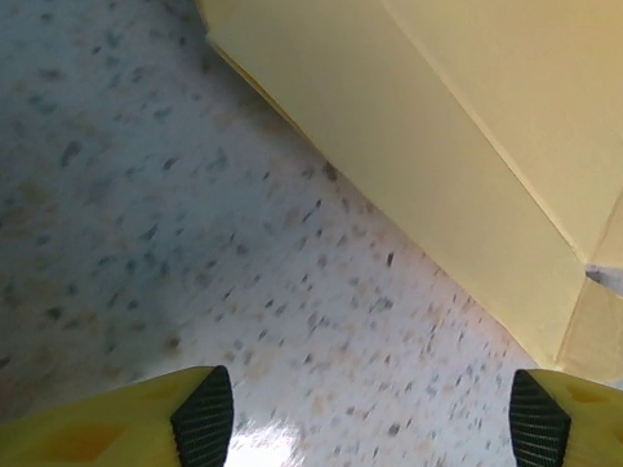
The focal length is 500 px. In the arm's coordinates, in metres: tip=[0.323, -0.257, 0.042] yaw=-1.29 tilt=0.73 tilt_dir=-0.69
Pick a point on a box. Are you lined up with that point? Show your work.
Box: pixel (467, 94)
Where the gripper would land if lowered straight down: (292, 345)
Offset right in the picture ≈ 0.052 m
Offset up in the picture ≈ 0.062 m
Picture right, in the arm's axes = (cos(yaw), sin(yaw)) = (cos(-1.29), sin(-1.29)) = (0.277, -0.961)
Picture up, in the arm's axes = (-sin(yaw), cos(yaw)) = (0.961, 0.277)
Move = offset right * picture right + offset up * picture up = 0.052 * (0.277, -0.961) + 0.062 * (0.961, 0.277) = (0.074, -0.033) m
Target = tip + move = (0.323, -0.257) + (0.074, -0.033) = (0.397, -0.290) m
Distance to move = sqrt(0.074^2 + (-0.033)^2) = 0.081 m
Lined up (within 0.02 m)? 0.081 >= 0.02, so no
